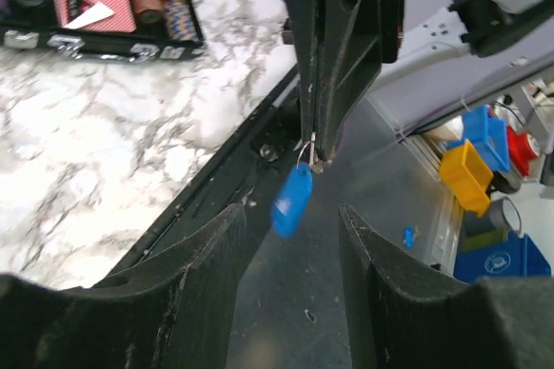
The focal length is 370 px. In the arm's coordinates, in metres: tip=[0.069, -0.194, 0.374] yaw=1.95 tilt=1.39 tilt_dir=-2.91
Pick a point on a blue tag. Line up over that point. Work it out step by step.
Blue tag: pixel (295, 184)
Going straight down, the gripper lands at: (84, 299)
Gap right in the image ≈ 0.022 m
Gap up in the image ≈ 0.027 m
Image right, in the arm's axes = (cos(yaw), sin(yaw)) = (cos(1.95), sin(1.95)) = (-0.370, 0.929)
Image up, in the arm's axes = (-sin(yaw), cos(yaw)) = (-0.929, -0.370)
Move = gap right × image right + gap up × image up = 0.022 × (-0.370, 0.929) + 0.027 × (-0.929, -0.370) = (-0.033, 0.010) m
New position = tip + move = (0.069, -0.194) + (-0.033, 0.010) = (0.036, -0.184) m
Distance to move = √((-0.033)² + 0.010²) = 0.034 m
Lined up before moving (within 0.02 m)? 0.034 ≥ 0.02, so no
